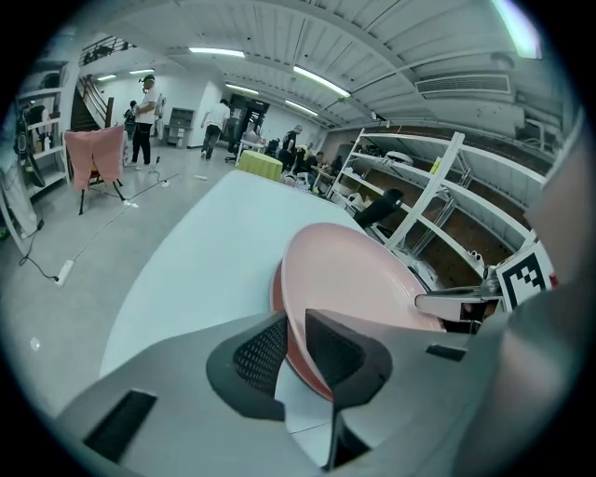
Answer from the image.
real distance the spot at (423, 219) to the spot at (388, 183): 156.9 cm
estimated depth of the spot at (423, 219): 112.6 cm
the spot at (228, 249)–the spot at (205, 270) distance: 5.9 cm
nearer of the spot at (353, 126) and the spot at (388, 183): the spot at (388, 183)
